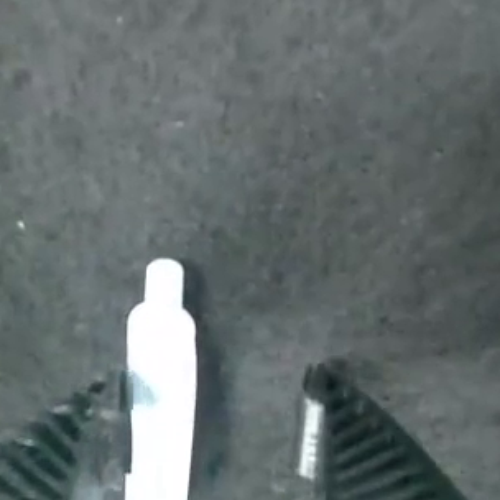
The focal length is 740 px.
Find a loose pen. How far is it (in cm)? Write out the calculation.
Position in the image: (162, 436)
Endpoints: (125, 478), (189, 479)
Apparent size = √((189 - 125)² + (479 - 478)²) = 64 px
True size ≈ 1.2 cm
Distance = focal length × true size / apparent size = 740 × 1.2 / 64 = 13.9 cm
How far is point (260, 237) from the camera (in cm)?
11.5
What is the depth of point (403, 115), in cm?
10.3
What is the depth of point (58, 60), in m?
0.102
